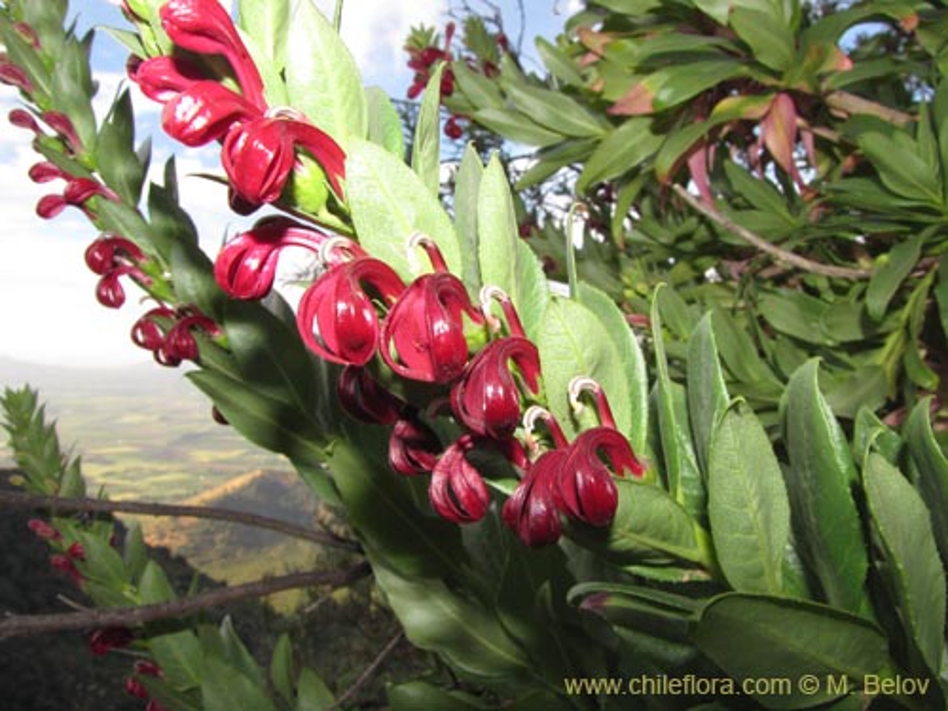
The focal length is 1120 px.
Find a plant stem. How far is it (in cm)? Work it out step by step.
Position in the image: (768, 245)
Endpoints: (672, 188), (867, 277)
Size in pixels = √((867 − 672)² + (277 − 188)²) = 214 px
Real size ≈ 9.6 cm
Depth = focal length × real size / size in pixels = 1120 × 9.6 / 214 = 50.2 cm
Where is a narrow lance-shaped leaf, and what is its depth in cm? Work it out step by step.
Position in the image: (823, 493)
Endpoints: (801, 368), (850, 611)
Size in pixels = √((850 − 801)² + (611 − 368)²) = 248 px
Real size ≈ 5.1 cm
Depth = focal length × real size / size in pixels = 1120 × 5.1 / 248 = 23.0 cm
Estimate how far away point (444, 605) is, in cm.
34.0
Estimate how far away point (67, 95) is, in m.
0.422
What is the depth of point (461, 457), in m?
0.231
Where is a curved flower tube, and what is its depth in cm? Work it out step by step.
Position in the image: (277, 156)
Endpoints: (222, 162), (344, 152)
Size in pixels = √((344 − 222)² + (162 − 152)²) = 122 px
Real size ≈ 2.2 cm
Depth = focal length × real size / size in pixels = 1120 × 2.2 / 122 = 20.2 cm
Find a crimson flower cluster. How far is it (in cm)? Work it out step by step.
Position in the image: (450, 370)
Endpoints: (249, 230), (609, 518)
Size in pixels = √((609 − 249)² + (518 − 230)²) = 461 px
Real size ≈ 8.9 cm
Depth = focal length × real size / size in pixels = 1120 × 8.9 / 461 = 21.6 cm
